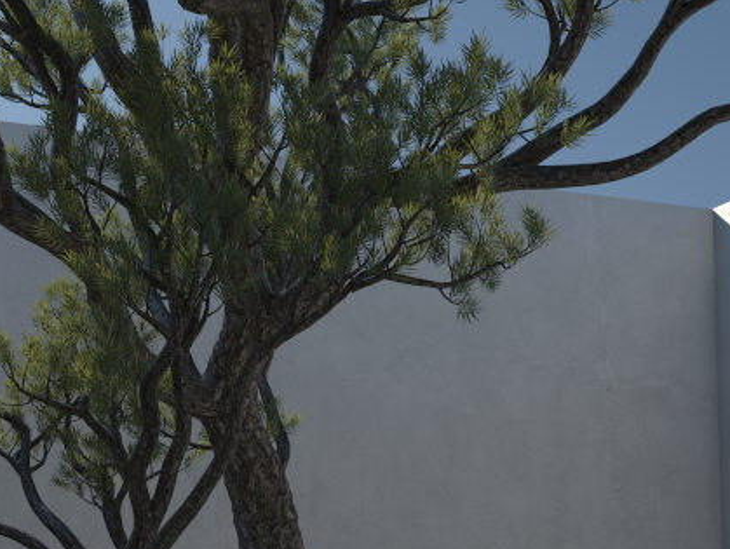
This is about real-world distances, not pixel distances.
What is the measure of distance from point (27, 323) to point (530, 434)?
82.2 inches

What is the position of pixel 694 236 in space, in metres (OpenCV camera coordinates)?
(1.45, -0.17, 6.89)

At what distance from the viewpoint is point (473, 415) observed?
6.26 meters

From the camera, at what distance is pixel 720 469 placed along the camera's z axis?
6.69 m

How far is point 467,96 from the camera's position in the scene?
2.02 m

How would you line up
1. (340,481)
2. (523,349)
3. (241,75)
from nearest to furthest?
(241,75), (340,481), (523,349)

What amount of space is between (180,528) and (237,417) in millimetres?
191

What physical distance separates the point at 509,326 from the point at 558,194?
0.63 m

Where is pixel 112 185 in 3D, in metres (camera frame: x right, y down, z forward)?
(-0.93, -0.32, 5.87)

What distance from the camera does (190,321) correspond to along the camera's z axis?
2.27 m

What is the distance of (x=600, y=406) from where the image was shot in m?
6.51

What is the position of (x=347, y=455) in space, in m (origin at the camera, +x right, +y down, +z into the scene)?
(-0.07, 0.70, 6.01)

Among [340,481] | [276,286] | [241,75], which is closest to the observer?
[241,75]

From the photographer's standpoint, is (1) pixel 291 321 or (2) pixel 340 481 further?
(2) pixel 340 481

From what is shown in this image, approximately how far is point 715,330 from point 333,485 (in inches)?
77.8

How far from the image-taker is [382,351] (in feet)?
20.2

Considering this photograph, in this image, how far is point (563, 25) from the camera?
2355mm

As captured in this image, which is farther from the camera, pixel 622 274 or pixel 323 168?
pixel 622 274

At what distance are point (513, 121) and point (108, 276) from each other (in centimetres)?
58

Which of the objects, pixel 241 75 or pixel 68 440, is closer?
pixel 241 75

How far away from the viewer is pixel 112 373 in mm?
2467

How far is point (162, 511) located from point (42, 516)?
89 centimetres

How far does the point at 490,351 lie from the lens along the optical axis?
6363mm
